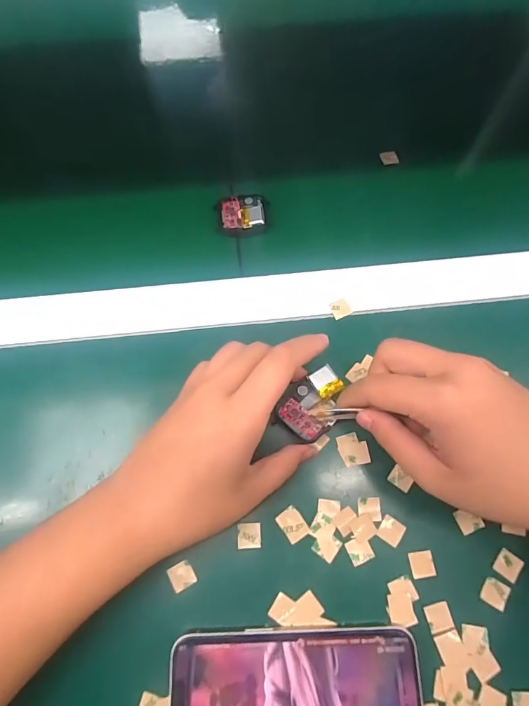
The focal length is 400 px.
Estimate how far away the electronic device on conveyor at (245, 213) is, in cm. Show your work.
Endpoints: (219, 213), (265, 213)
Real size ~ 4.0 cm
Size in the image = 265 - 219 = 46 px
Distance = focal length * real size / size in the image = 400 * 4.0 / 46 = 34.8 cm
